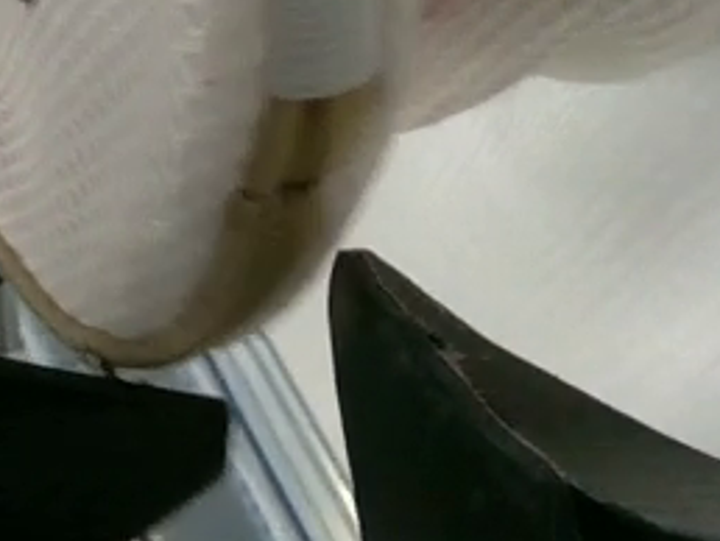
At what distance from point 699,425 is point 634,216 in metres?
0.044

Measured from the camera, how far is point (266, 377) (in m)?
0.452

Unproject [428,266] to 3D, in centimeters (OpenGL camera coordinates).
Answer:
(1.7, 0.2, -30.2)

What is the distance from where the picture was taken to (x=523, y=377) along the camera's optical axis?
0.105 meters

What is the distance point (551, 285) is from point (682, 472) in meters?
0.174

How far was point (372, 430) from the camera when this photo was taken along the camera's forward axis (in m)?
0.126

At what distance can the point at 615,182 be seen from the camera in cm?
22.4

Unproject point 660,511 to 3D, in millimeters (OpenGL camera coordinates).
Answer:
(18, -14, -72)

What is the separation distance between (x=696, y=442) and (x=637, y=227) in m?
0.045

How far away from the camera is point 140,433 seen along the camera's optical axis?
0.170 meters

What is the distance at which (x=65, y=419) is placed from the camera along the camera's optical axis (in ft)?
0.547

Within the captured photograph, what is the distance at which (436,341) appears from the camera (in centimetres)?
11.2

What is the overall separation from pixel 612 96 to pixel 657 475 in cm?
14.1

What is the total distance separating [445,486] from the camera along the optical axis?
3.94 inches

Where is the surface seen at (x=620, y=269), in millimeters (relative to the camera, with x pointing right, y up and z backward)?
(51, 1, -234)

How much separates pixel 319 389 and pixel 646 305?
194 millimetres

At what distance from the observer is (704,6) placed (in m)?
0.177
